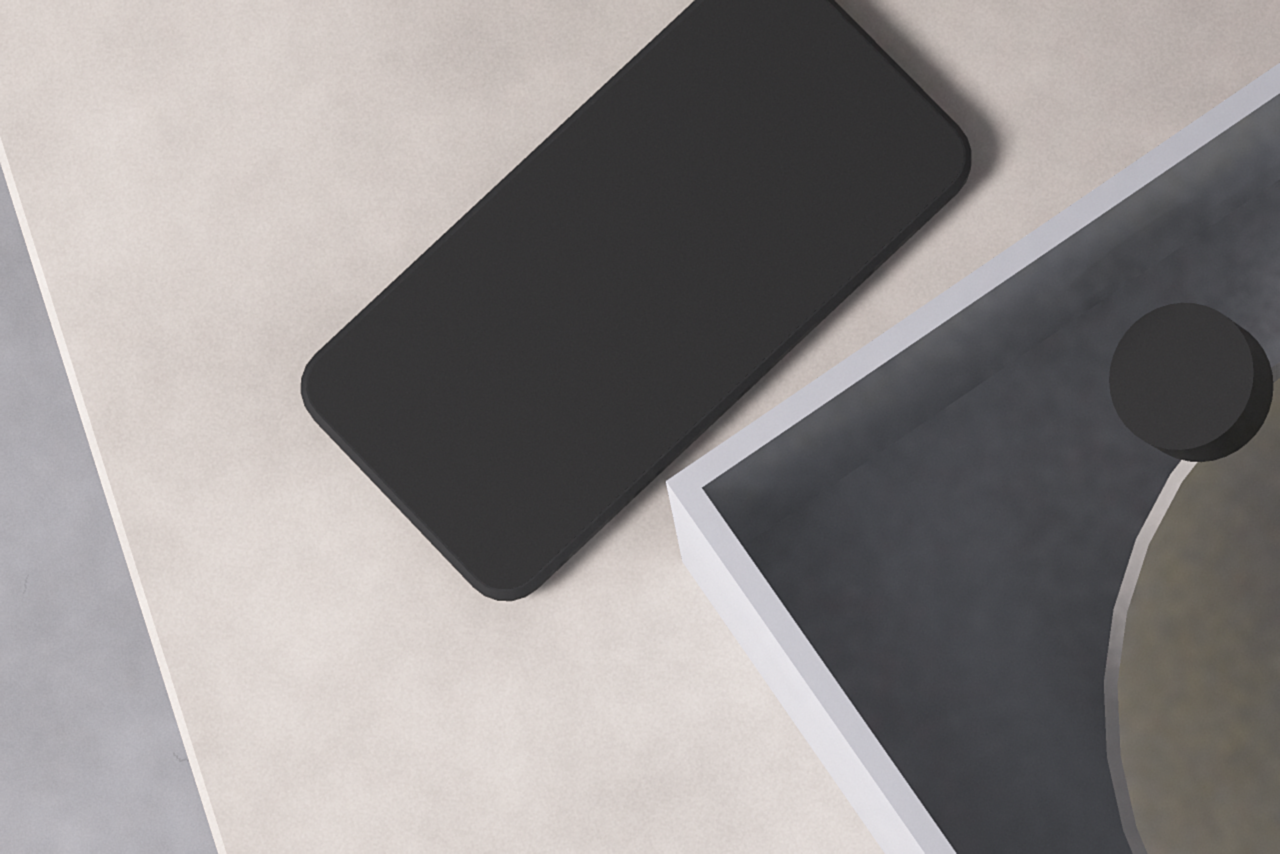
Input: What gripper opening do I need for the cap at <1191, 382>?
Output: 1.4 inches.
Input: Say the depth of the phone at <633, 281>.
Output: 49.0 inches.
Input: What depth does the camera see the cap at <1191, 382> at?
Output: 45.5 inches.
